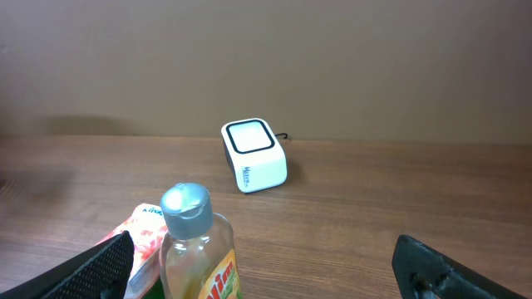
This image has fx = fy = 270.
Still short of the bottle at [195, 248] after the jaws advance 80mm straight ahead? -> Nope.
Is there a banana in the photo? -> No
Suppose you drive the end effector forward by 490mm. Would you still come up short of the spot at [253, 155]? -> Nope.
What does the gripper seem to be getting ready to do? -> Pick up an item
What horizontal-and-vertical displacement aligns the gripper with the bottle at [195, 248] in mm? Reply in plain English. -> 44mm left and 60mm down, then it's aligned.
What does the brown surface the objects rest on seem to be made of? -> Wood
